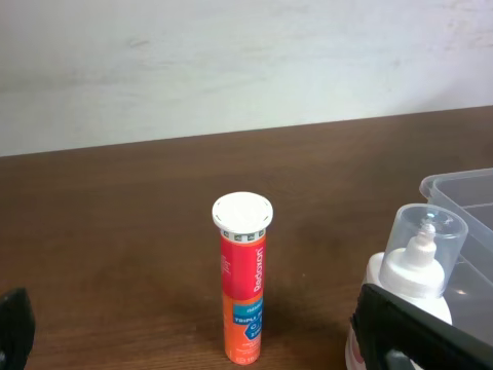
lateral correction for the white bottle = right by 120mm
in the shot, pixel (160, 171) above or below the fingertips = above
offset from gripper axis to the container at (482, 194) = right by 231mm, down by 52mm
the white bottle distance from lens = 187mm
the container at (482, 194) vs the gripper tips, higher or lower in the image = higher
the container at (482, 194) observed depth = 267mm
